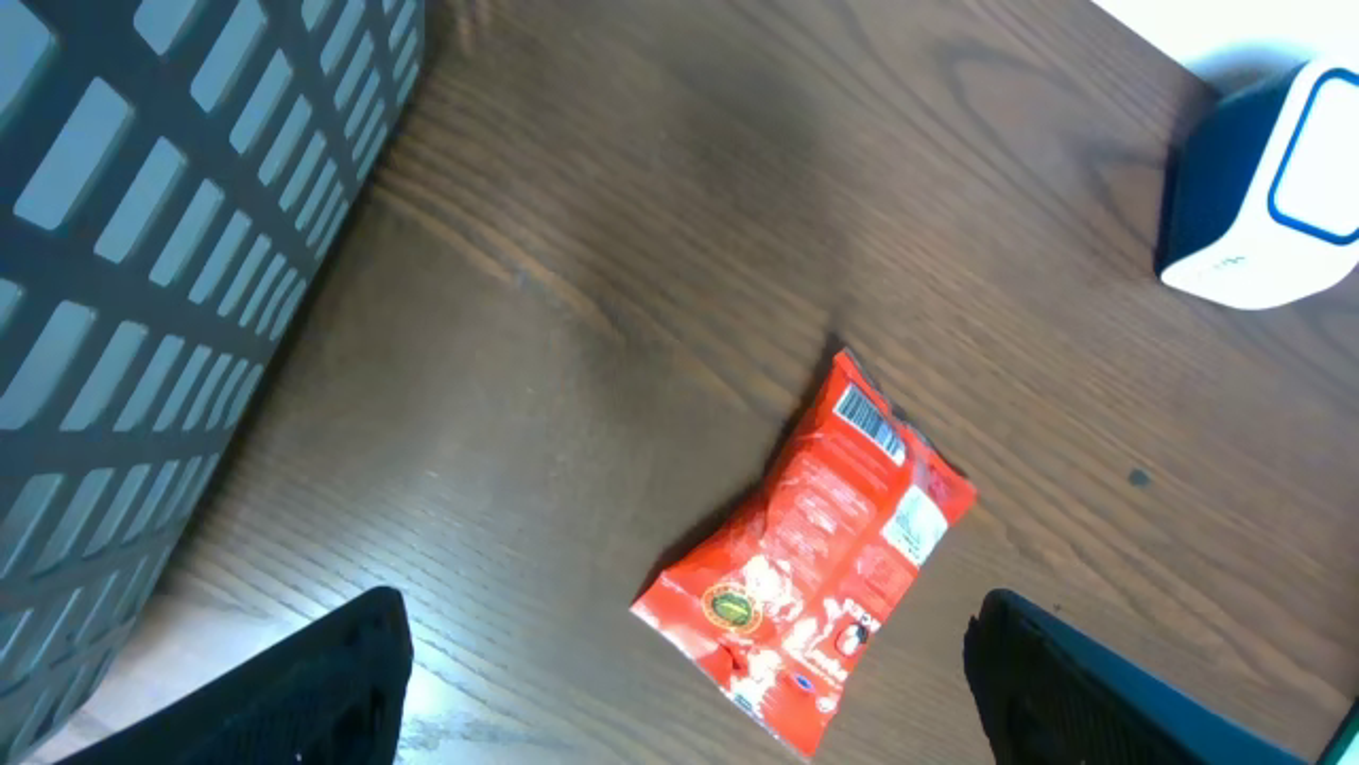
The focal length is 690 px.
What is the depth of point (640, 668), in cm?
33.7
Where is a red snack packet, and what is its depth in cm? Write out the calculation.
Location: (771, 604)
Endpoints: (719, 684), (922, 435)
Apparent size = sqrt((922 - 719)^2 + (684 - 435)^2) = 321 px
True size ≈ 16.2 cm
Distance = focal length * true size / apparent size = 690 * 16.2 / 321 = 34.8 cm
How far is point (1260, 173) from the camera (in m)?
0.373
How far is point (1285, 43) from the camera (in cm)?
41.8
